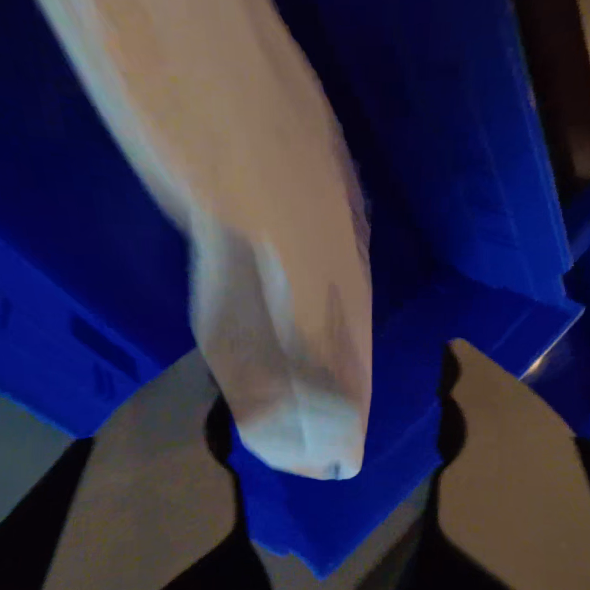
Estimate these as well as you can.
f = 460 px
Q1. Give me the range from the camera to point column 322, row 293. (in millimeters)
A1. It's 90 mm away.

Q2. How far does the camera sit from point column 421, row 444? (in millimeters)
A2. Depth: 245 mm.

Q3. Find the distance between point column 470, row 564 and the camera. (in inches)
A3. 2.3 in.

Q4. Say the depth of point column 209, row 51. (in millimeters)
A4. Close to 74 mm.

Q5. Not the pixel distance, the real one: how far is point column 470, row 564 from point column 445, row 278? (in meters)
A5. 0.281 m or so.

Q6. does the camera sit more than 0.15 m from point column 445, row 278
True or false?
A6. true

